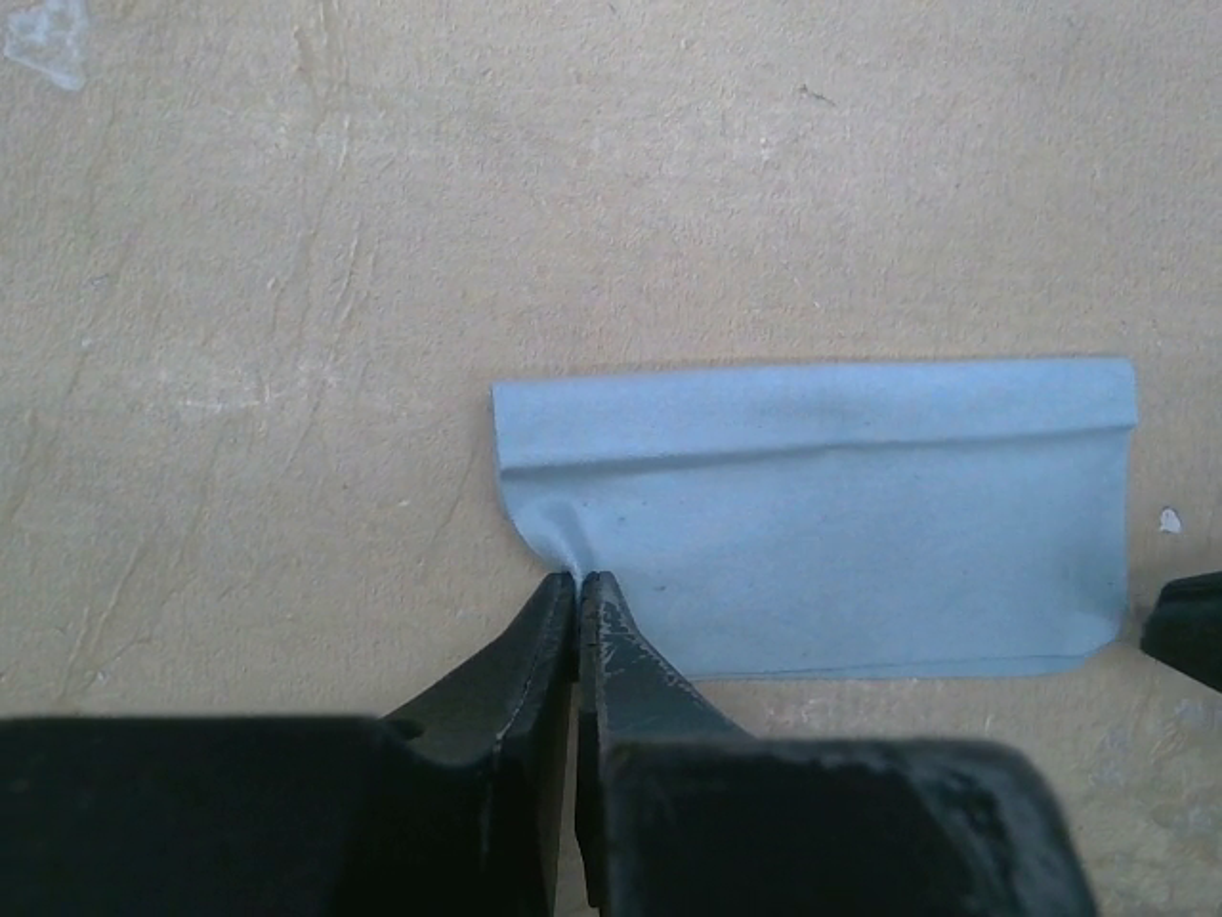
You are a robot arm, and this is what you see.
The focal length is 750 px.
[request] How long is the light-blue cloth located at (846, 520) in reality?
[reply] Approximately 135 millimeters
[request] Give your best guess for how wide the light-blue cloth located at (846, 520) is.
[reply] Approximately 66 millimeters
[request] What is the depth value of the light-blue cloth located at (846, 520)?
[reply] Approximately 159 millimeters
